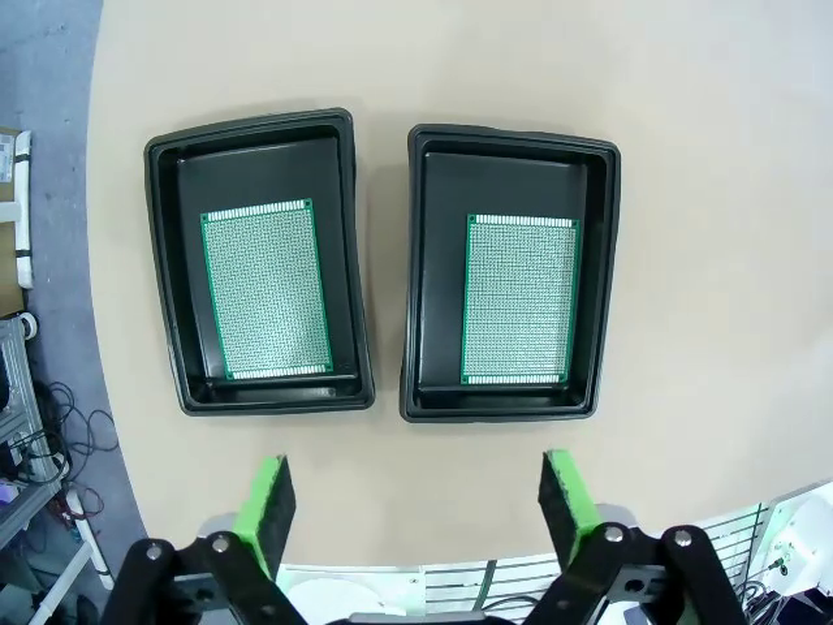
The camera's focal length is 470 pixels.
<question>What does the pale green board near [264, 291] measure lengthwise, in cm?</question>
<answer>12.0</answer>
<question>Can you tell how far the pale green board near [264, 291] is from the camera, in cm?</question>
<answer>30.8</answer>
